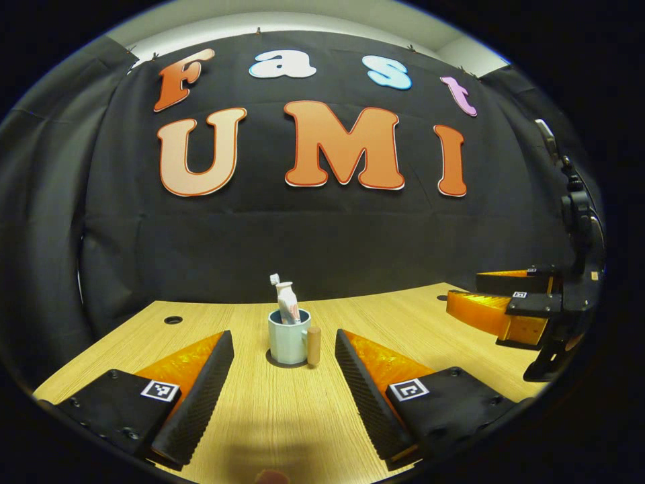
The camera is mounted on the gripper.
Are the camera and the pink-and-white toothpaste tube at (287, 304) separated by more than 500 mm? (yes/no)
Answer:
no
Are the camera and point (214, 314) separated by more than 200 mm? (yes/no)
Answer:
yes
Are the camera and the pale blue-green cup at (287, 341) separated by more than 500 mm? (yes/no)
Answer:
no
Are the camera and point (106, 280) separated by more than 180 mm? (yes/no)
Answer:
yes
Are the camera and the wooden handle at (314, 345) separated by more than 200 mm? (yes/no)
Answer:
yes
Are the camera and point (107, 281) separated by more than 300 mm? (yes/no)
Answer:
yes
